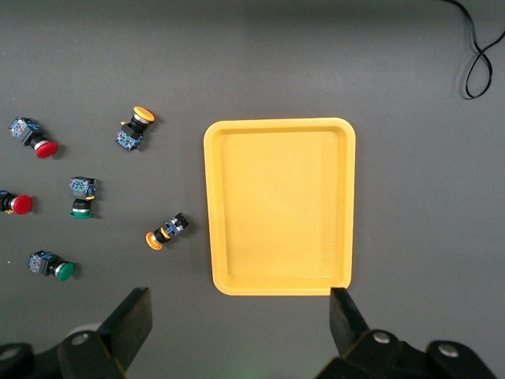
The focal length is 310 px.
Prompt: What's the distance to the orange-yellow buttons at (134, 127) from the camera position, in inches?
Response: Estimated at 21.5 in.

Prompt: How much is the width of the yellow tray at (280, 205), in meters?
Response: I'd estimate 0.268 m.

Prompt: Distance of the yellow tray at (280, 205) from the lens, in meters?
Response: Roughly 0.579 m.

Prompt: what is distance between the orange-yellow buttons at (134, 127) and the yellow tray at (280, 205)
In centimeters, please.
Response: approx 30.1 cm

